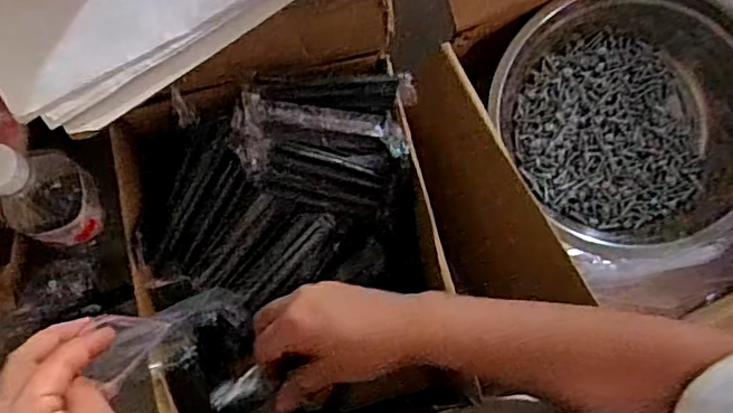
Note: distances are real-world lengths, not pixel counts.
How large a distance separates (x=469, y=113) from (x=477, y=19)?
3.61 inches

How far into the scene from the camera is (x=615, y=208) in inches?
24.49

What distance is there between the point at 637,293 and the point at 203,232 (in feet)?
1.26

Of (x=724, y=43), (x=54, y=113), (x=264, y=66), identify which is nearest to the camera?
(x=54, y=113)

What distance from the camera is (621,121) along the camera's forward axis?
25.27 inches

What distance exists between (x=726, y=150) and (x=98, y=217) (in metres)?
0.58

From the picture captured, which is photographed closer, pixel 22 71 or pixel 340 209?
pixel 22 71

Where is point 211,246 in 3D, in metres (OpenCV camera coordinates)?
(-0.134, 0.035, 0.532)

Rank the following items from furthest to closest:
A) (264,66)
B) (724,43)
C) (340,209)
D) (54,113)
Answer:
1. (724,43)
2. (340,209)
3. (264,66)
4. (54,113)

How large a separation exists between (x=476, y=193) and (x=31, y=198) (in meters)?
0.37

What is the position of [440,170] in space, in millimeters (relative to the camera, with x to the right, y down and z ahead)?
(69, -33, 607)

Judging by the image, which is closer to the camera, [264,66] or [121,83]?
[121,83]

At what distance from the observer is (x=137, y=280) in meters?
0.50

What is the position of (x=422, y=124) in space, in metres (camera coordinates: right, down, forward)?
(0.052, -0.077, 0.611)

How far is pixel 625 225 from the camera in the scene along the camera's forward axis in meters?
0.61

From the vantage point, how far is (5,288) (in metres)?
0.49

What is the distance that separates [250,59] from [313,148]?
0.291ft

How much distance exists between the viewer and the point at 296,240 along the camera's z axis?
0.56m

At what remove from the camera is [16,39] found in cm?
39.4

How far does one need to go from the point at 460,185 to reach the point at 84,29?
1.112 ft

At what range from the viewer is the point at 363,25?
515 millimetres

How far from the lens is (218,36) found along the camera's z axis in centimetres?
41.1

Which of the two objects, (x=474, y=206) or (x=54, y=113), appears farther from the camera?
(x=474, y=206)
